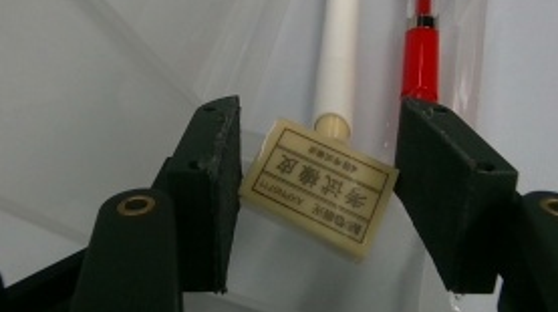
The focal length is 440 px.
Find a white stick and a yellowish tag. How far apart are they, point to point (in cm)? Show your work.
White stick: pixel (343, 13), depth ≈ 15.9 cm
Yellowish tag: pixel (319, 190), depth ≈ 9.6 cm
Offset across the image ≈ 5.4 cm
Depth offset = 15.9 - 9.6 = 6.3 cm
Straight-line distance = sqrt(offset across the image^2 + depth offset^2) = sqrt(5.4^2 + 6.3^2) = 8.3 cm
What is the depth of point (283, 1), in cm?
17.6
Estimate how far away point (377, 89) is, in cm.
15.6
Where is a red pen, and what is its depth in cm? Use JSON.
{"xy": [420, 13], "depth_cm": 15.5}
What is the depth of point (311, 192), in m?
0.096
